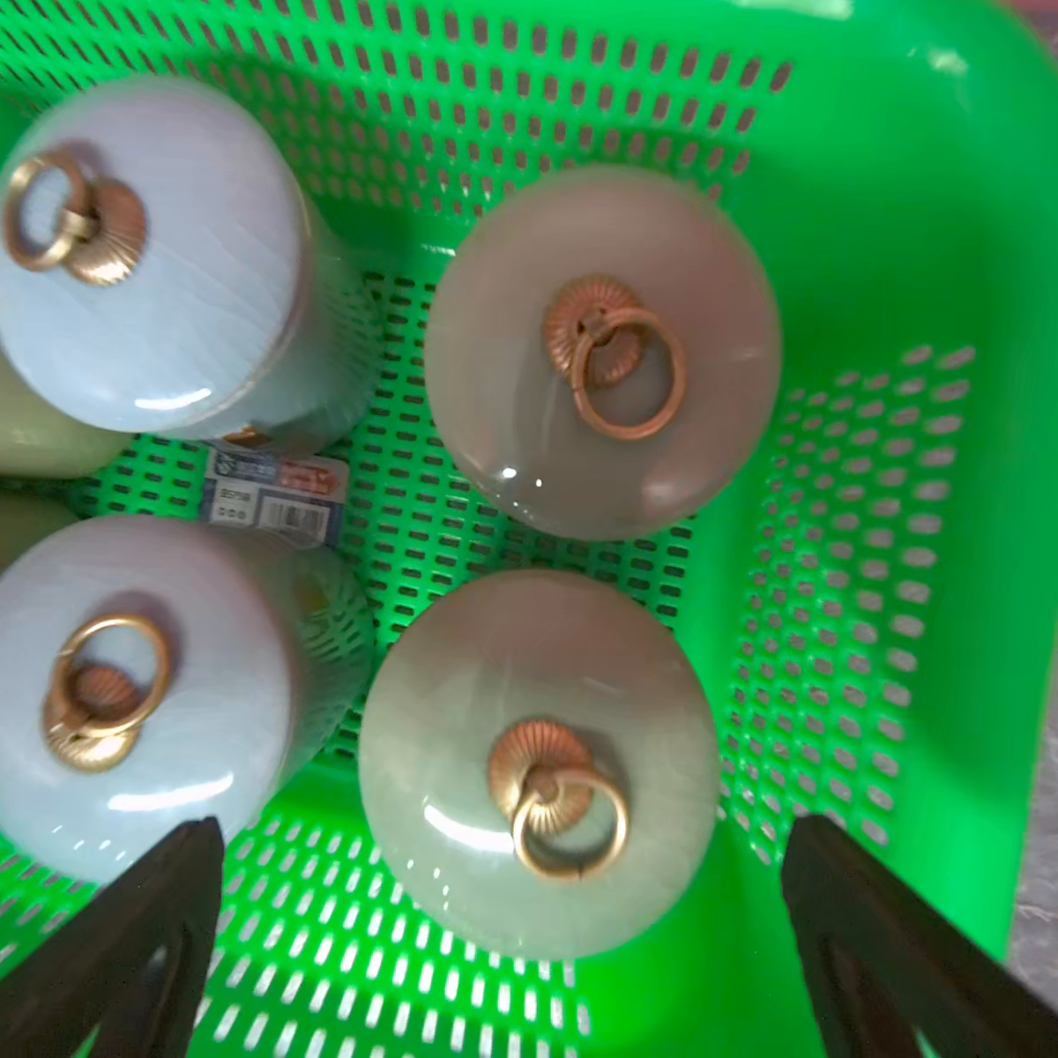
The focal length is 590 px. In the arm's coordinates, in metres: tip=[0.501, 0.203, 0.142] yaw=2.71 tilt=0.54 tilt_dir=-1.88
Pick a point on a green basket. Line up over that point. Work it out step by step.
Green basket: pixel (941, 230)
Where the gripper would land: (504, 800)
Offset right in the image ≈ 0.099 m
Offset up in the image ≈ 0.116 m
Image right, in the arm's axes = (cos(yaw), sin(yaw)) = (cos(2.71), sin(2.71)) = (-0.908, 0.418)
Image up, in the arm's axes = (-sin(yaw), cos(yaw)) = (-0.418, -0.908)
Move = offset right · image right + offset up · image up = 0.099 · (-0.908, 0.418) + 0.116 · (-0.418, -0.908) = (-0.138, -0.064) m
Target = tip + move = (0.501, 0.203) + (-0.138, -0.064) = (0.363, 0.139) m
Distance to move = √((-0.138)² + (-0.064)²) = 0.152 m
Already lined up (within 0.02 m)? 0.152 ≥ 0.02, so no
